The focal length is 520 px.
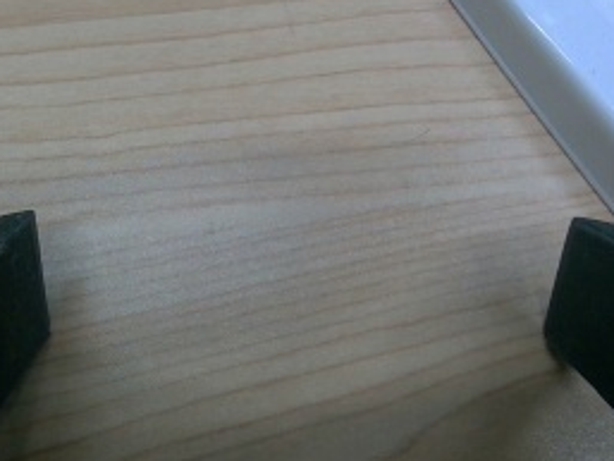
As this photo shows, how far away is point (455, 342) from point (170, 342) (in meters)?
0.053

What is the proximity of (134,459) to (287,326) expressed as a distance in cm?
3.5

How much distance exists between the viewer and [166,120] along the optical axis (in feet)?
0.371

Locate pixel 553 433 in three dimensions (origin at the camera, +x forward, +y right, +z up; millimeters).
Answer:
(96, 42, -35)

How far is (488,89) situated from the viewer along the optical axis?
12.5 cm

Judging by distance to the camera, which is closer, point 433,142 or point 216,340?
point 216,340

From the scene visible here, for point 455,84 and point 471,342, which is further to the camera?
point 455,84

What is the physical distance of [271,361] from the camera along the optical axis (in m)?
0.095

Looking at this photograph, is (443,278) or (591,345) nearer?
(591,345)

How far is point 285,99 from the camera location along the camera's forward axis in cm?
11.9

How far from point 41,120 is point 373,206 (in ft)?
0.248

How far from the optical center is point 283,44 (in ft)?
0.410

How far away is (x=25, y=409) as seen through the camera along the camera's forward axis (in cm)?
8.7

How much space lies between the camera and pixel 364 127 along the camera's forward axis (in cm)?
11.8

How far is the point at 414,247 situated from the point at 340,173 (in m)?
0.022

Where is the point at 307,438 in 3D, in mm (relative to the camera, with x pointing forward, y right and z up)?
(91, 0, -36)

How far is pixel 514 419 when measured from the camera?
9.6 centimetres

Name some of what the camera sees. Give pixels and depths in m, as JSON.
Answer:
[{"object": "white lid", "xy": [605, 63], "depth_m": 0.118}]
